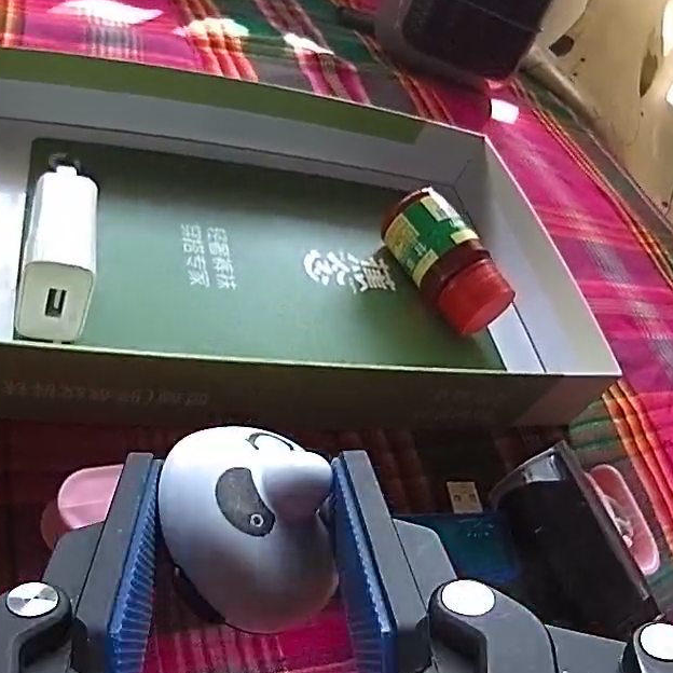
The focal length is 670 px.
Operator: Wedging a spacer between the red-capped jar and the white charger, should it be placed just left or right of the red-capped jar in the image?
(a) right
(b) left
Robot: (b) left
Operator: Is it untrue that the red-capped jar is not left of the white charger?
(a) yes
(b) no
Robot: (b) no
